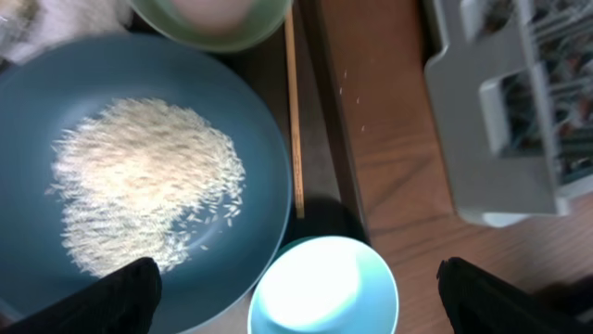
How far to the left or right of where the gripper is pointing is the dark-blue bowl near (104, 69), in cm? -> left 13.7 cm
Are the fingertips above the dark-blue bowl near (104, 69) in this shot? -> no
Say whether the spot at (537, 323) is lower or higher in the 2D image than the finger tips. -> lower
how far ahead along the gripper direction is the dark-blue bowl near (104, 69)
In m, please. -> 0.148 m
